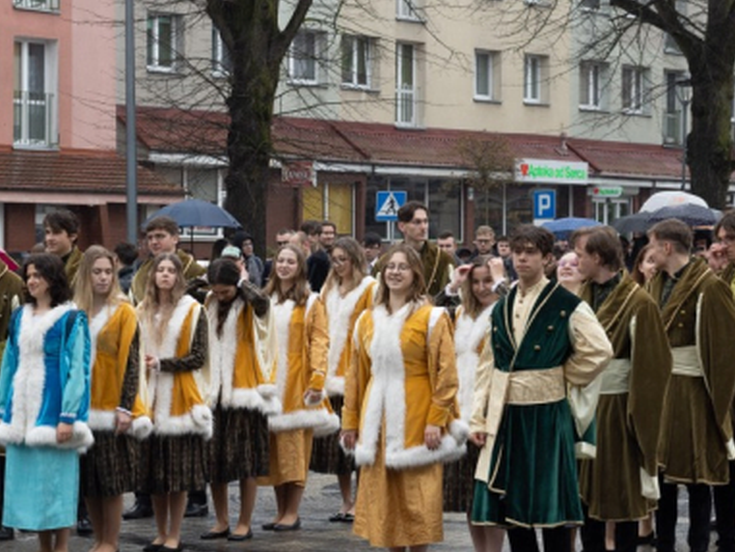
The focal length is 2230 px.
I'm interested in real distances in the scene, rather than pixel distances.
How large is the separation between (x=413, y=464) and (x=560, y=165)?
4698 cm

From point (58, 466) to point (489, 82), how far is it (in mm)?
46823

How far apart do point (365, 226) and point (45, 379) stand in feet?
134

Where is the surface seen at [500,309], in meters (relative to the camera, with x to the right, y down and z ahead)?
(0.61, 0.16, 10.32)

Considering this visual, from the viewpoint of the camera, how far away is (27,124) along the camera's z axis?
44.4 meters

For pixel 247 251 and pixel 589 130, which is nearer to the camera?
pixel 247 251

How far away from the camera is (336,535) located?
1341cm

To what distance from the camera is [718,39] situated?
32.3 meters

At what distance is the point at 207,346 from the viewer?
12834mm

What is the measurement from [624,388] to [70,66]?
35.4m

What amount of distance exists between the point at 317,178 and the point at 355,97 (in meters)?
3.25

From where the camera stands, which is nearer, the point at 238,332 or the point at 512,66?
the point at 238,332

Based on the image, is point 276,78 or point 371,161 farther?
point 371,161

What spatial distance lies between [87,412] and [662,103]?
2126 inches

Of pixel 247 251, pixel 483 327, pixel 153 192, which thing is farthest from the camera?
pixel 153 192

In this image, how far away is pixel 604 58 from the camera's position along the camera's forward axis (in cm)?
3221

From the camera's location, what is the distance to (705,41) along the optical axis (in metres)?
32.4

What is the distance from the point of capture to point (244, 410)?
43.9ft

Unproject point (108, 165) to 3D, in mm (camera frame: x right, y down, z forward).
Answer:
(-5269, -2262, 45299)

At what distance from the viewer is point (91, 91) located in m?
45.5

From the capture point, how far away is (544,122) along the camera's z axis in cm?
5934

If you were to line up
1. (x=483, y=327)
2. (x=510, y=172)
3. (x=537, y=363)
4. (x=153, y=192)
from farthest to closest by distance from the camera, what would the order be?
1. (x=510, y=172)
2. (x=153, y=192)
3. (x=483, y=327)
4. (x=537, y=363)

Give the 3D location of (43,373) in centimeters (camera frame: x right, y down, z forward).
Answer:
(-172, 52, 1179)
